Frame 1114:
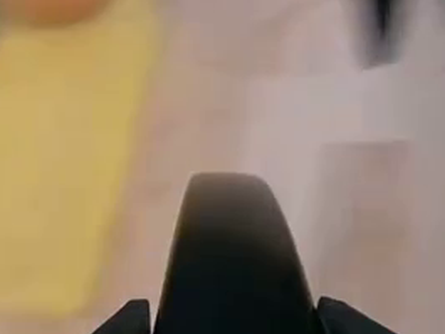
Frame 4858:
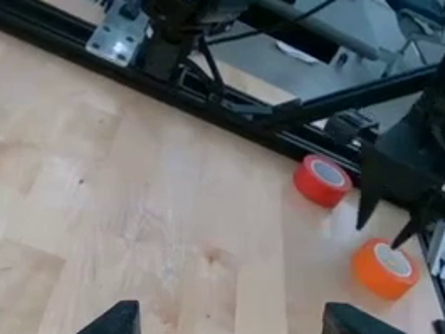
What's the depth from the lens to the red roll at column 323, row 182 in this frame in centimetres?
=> Roughly 60.9 centimeters.
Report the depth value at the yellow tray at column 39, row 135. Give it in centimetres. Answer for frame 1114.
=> That's 40.2 centimeters.
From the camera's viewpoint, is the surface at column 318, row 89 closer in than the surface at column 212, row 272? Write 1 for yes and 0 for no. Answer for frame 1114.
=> 0
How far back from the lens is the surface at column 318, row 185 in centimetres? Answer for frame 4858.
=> 60.9 centimeters from the camera.
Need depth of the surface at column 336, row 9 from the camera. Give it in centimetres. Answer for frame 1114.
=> That's 38.3 centimeters.
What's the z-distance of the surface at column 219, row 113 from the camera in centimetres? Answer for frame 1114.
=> Close to 36.6 centimeters.
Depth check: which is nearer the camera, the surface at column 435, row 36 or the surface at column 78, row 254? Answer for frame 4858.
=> That's the surface at column 78, row 254.
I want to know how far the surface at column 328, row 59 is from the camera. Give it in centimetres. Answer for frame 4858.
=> The depth is 95.4 centimeters.
